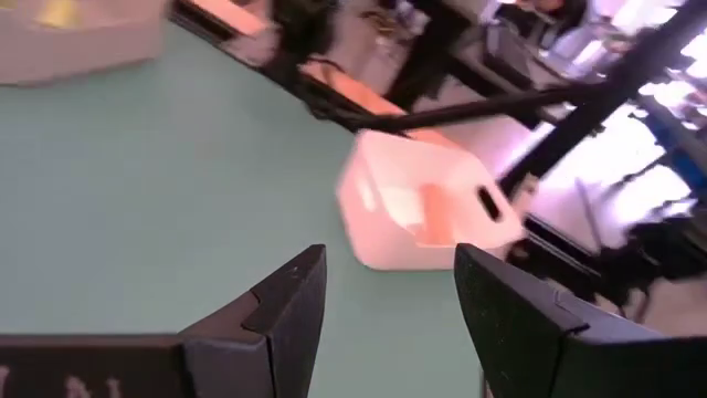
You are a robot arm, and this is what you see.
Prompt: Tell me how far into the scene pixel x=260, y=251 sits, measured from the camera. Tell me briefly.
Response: 0.33 m from the camera.

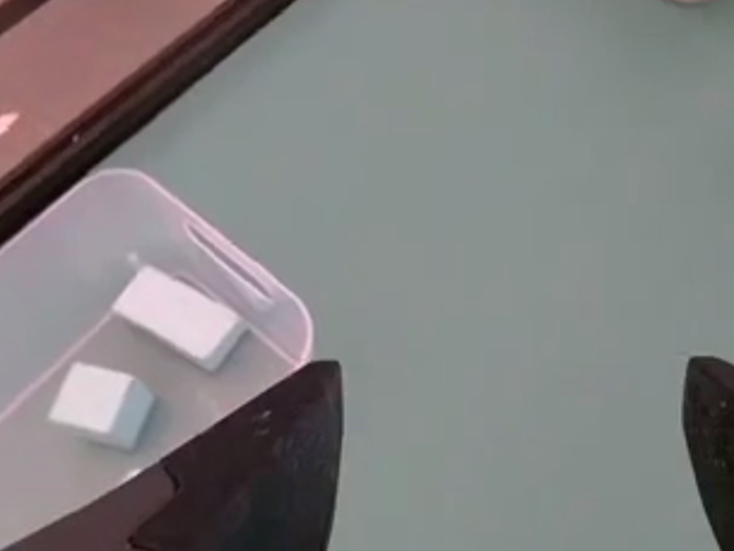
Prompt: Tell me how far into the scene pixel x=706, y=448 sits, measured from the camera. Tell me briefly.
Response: 0.09 m from the camera.

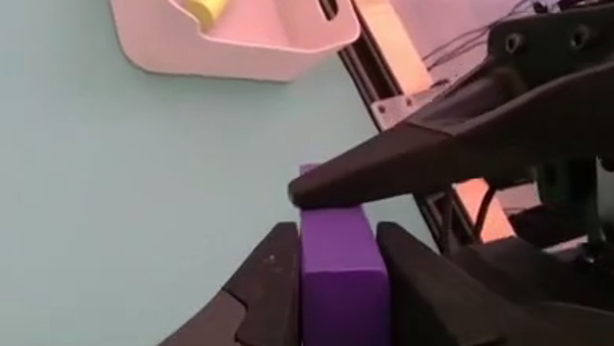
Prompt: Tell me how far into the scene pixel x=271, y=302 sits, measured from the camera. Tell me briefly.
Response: 0.07 m from the camera.

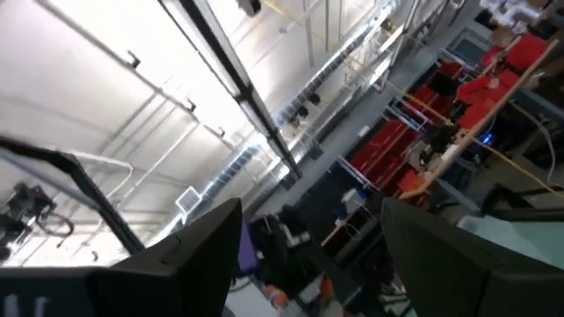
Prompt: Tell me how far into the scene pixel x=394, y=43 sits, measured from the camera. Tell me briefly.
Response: 4.96 m from the camera.

